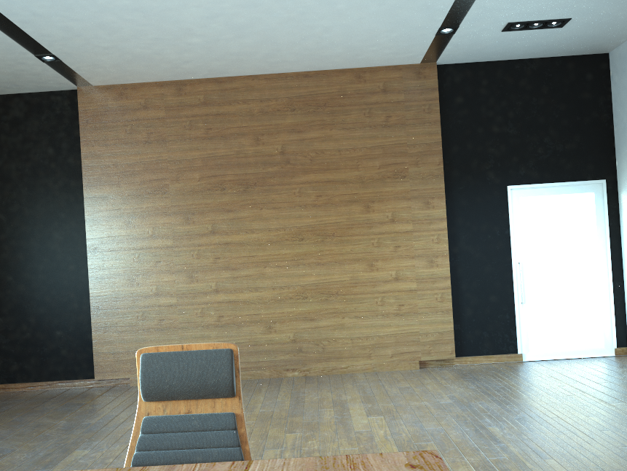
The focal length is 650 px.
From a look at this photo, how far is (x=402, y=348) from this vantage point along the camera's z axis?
7845 millimetres

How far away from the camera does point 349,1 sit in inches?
233

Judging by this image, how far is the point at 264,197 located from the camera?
25.9 ft

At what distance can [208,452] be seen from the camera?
233 centimetres

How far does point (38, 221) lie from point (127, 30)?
3013 mm

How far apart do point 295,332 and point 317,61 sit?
10.6ft

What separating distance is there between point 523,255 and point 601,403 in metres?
2.66

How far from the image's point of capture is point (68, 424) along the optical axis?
5.99 m

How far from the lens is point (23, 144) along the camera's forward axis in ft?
26.3

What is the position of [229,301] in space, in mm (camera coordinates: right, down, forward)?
(-1026, 808, 7861)

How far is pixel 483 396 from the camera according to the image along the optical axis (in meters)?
6.16

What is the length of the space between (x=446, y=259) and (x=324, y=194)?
5.55 ft

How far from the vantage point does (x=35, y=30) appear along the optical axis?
6064 mm

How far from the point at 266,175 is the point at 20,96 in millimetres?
3260

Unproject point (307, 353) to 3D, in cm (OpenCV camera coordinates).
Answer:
(-7, 145, 784)

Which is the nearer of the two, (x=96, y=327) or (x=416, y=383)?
(x=416, y=383)

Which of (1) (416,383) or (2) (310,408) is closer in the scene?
(2) (310,408)

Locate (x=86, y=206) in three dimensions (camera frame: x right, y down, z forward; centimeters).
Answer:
(-280, -35, 790)

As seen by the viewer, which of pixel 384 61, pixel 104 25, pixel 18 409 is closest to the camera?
pixel 104 25

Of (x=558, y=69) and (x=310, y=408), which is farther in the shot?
(x=558, y=69)

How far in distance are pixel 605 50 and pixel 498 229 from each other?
98.5 inches

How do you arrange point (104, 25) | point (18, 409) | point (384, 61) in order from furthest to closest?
point (384, 61), point (18, 409), point (104, 25)

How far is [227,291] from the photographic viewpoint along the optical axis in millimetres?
7865
